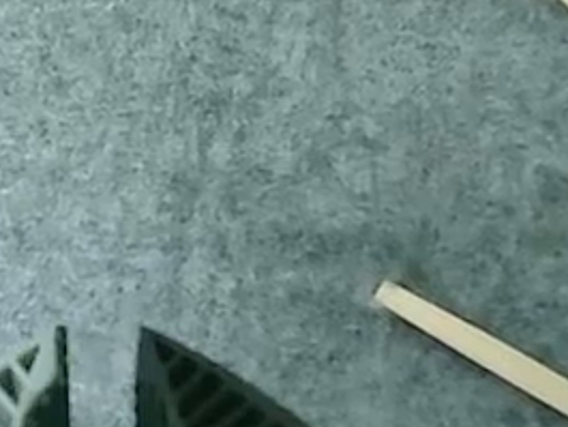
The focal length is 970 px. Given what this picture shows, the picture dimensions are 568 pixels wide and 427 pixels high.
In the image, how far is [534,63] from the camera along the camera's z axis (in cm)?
19.4

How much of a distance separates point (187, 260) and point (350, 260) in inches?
1.24

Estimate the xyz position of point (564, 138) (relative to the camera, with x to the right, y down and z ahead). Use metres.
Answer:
(0.052, -0.014, 0.192)

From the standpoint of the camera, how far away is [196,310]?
18.9 cm

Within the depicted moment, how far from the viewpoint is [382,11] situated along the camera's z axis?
19.6cm

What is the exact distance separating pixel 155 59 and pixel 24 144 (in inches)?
1.28

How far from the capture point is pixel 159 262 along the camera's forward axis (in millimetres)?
191

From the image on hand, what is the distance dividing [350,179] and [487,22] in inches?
1.59

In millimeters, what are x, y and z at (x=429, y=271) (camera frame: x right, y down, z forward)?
(27, 11, 189)

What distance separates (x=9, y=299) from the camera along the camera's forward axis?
19.1cm

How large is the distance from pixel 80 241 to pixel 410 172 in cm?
6.6

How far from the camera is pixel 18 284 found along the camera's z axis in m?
0.191

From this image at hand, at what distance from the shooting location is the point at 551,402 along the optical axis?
0.181 metres

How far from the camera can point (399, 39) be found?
195 millimetres

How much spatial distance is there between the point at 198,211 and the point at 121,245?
0.056 ft

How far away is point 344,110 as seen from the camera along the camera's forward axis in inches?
7.63

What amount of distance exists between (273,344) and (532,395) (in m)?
0.047

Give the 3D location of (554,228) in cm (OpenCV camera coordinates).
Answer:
(5.0, 0.3, 18.9)
